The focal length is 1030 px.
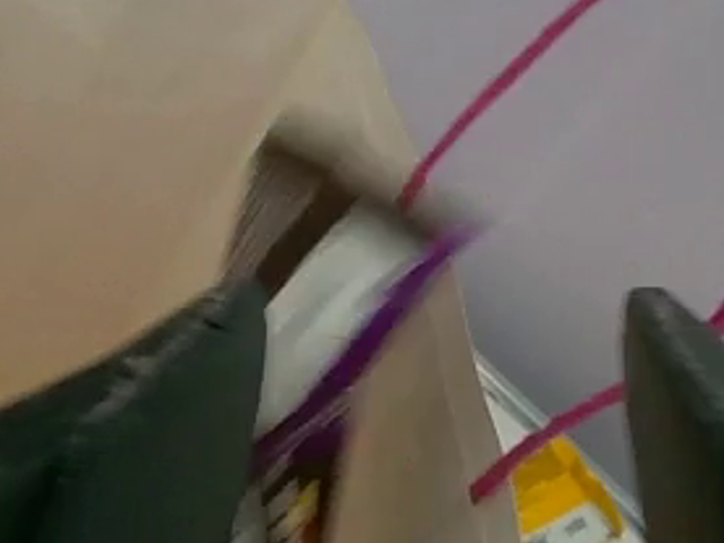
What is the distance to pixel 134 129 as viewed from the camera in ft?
0.90

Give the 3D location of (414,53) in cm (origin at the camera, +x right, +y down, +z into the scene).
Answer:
(3.0, -12.5, 58.1)

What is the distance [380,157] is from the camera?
0.812 feet

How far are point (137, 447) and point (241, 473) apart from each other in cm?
4.2

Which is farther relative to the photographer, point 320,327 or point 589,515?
point 589,515

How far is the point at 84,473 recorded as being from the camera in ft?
0.29

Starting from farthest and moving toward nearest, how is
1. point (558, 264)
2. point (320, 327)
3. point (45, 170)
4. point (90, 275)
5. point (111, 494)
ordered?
point (558, 264) > point (90, 275) > point (45, 170) > point (320, 327) > point (111, 494)

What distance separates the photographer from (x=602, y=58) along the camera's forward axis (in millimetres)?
516

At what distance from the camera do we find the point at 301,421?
0.25 metres

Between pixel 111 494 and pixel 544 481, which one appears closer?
pixel 111 494

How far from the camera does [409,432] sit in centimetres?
23.3

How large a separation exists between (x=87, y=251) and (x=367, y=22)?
324mm

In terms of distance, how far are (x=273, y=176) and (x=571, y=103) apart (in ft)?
1.05

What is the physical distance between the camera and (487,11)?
54.3 cm

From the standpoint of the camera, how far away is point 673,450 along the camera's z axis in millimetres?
106

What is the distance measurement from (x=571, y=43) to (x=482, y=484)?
36.0cm

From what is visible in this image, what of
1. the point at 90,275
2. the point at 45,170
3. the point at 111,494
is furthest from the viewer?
the point at 90,275

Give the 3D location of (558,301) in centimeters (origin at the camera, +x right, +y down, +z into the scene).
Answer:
(11.4, 1.7, 58.9)

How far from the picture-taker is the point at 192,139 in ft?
0.91

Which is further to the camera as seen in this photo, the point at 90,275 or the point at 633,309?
the point at 90,275

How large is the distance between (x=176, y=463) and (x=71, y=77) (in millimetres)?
172

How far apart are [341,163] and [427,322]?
0.143ft

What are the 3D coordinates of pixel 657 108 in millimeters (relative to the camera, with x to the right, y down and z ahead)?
(151, -84, 510)
